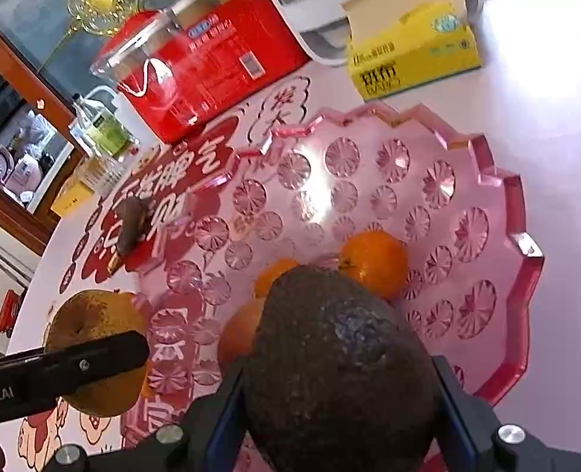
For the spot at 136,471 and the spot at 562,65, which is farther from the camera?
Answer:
The spot at 562,65
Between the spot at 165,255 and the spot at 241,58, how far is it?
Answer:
35.5 cm
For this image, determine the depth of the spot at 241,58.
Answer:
50.1 cm
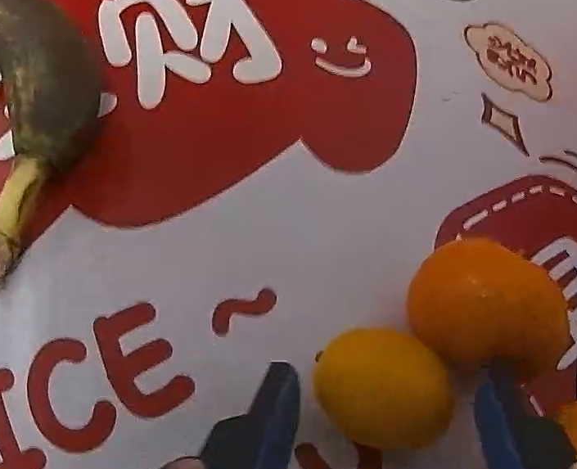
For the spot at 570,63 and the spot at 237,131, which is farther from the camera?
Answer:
The spot at 570,63
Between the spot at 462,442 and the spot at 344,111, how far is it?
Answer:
12.5 cm
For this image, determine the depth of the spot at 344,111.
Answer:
18.8 cm
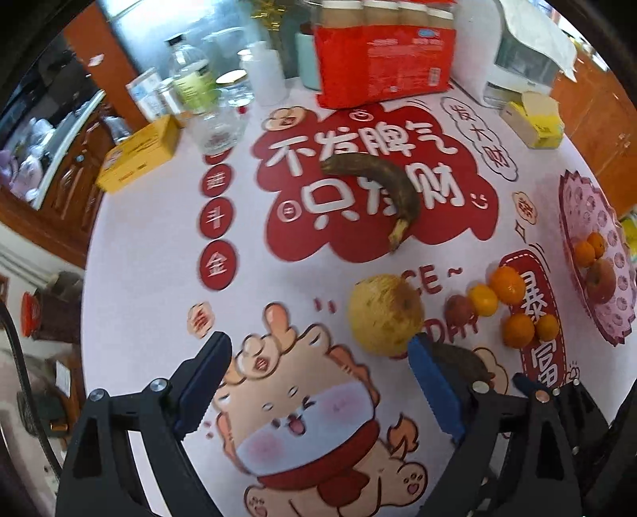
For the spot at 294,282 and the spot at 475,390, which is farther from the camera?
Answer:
The spot at 294,282
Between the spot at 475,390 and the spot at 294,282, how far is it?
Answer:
21.0 cm
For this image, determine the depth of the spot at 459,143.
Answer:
30.4 cm
